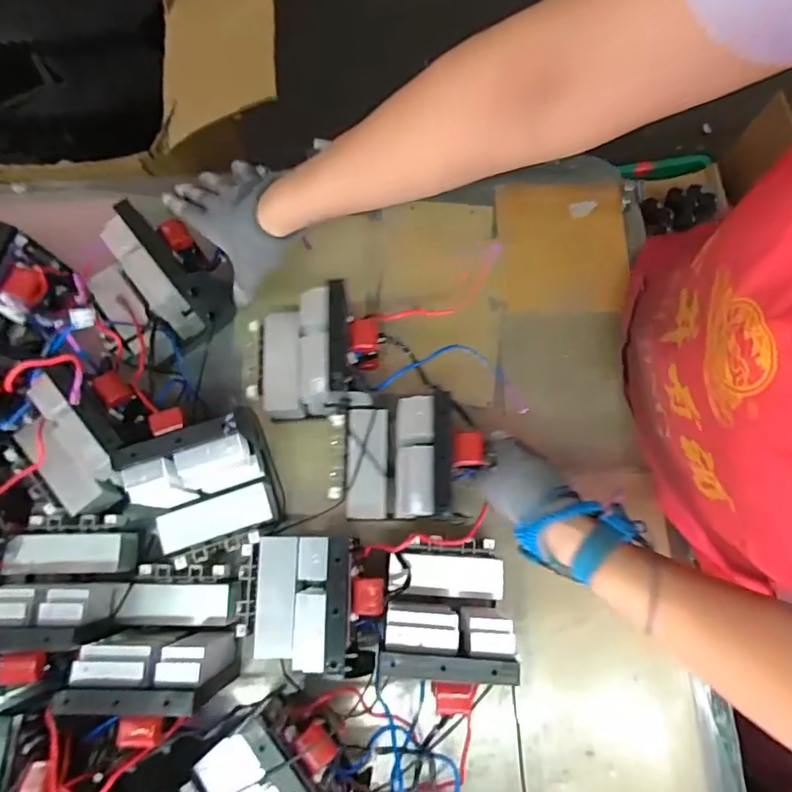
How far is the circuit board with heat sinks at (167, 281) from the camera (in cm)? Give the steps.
Endpoints: (114, 204), (227, 325)
Actual size ≈ 16.6 cm
Size in pixels = √((227 − 114)² + (325 − 204)²) = 166 px
Focal length ≈ 540 px
Distance from the camera = focal length × actual size / size in pixels = 540 × 16.6 / 166 = 54.0 cm
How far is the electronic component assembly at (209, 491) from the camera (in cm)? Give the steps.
Endpoints: (129, 505), (271, 458)
Actual size ≈ 13.4 cm
Size in pixels = √((271 − 129)² + (505 − 458)²) = 150 px
Distance from the camera = focal length × actual size / size in pixels = 540 × 13.4 / 150 = 48.2 cm
